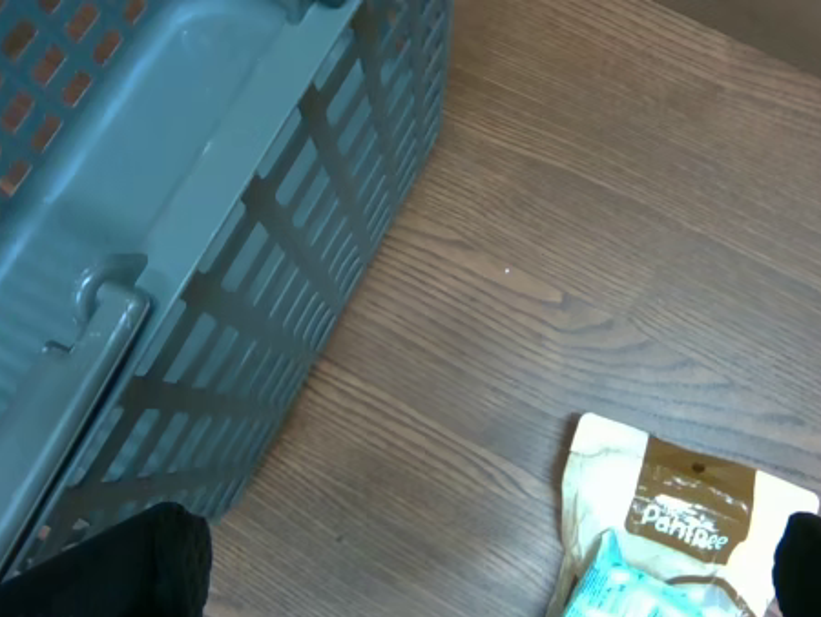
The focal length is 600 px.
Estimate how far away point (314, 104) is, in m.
0.185
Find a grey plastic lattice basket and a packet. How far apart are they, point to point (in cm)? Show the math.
Grey plastic lattice basket: at (165, 148), depth ≈ 42.0 cm
Packet: at (675, 513), depth ≈ 35.0 cm
Gap across the image ≈ 41.6 cm
Depth gap = 42.0 - 35.0 = 7.0 cm
Straight-line distance = √(gap across the image² + depth gap²) = √(41.6² + 7.0²) = 42.2 cm
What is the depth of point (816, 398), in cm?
40.9
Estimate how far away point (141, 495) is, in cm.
21.2
